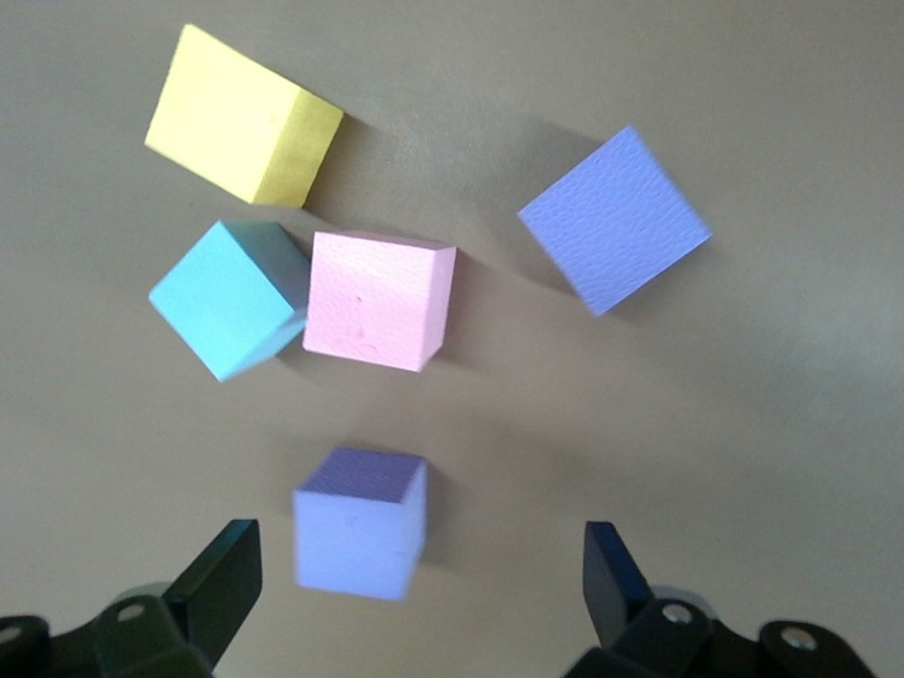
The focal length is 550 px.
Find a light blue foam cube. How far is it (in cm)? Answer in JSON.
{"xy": [225, 300], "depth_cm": 27.6}
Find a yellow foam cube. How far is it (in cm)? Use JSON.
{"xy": [243, 117], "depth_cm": 25.7}
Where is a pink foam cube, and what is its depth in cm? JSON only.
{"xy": [380, 300], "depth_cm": 26.2}
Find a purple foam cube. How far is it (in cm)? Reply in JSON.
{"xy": [359, 520], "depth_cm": 29.0}
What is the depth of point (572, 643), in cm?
35.4
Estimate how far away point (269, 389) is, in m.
0.351
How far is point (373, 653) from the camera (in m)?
0.381
